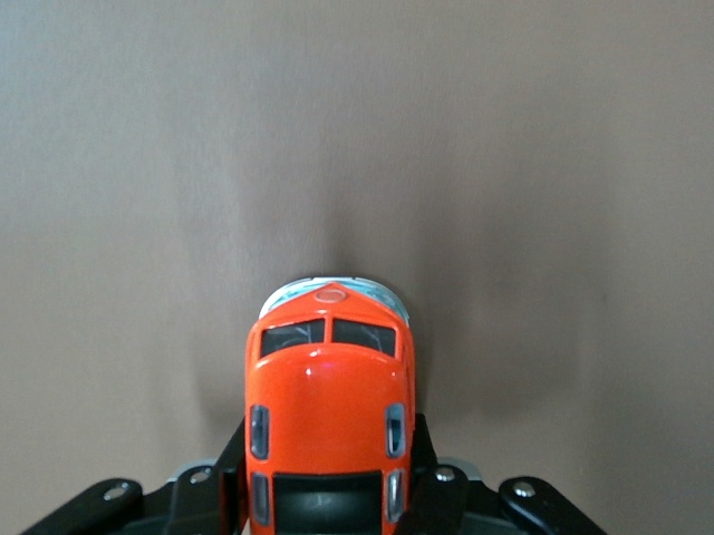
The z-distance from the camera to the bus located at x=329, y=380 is 0.102 m.
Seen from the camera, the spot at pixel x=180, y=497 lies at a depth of 0.104 m.
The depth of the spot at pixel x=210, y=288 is 0.155 m.
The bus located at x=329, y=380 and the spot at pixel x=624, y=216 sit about 0.123 m from each other.
